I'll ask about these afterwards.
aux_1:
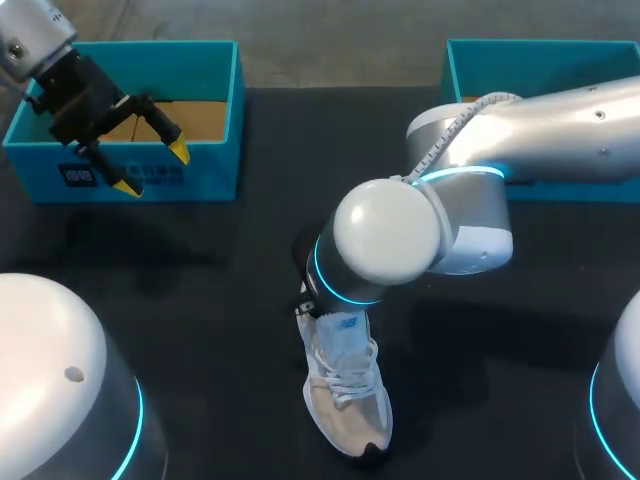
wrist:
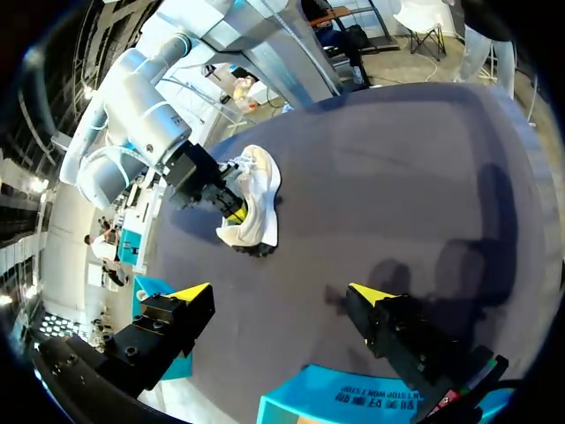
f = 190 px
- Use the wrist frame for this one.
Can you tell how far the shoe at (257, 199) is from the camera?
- Approximately 37cm
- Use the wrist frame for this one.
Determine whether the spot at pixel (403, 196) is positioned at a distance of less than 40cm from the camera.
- Yes
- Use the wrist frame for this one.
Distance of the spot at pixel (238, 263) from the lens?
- Approximately 44cm
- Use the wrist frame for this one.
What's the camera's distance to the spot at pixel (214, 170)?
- Approximately 30cm
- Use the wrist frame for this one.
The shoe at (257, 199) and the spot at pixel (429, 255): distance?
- Approximately 33cm
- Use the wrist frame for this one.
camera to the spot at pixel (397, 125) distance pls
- Approximately 31cm
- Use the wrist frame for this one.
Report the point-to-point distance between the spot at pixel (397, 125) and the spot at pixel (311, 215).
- Approximately 28cm
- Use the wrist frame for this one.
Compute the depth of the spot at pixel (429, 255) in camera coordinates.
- Approximately 22cm
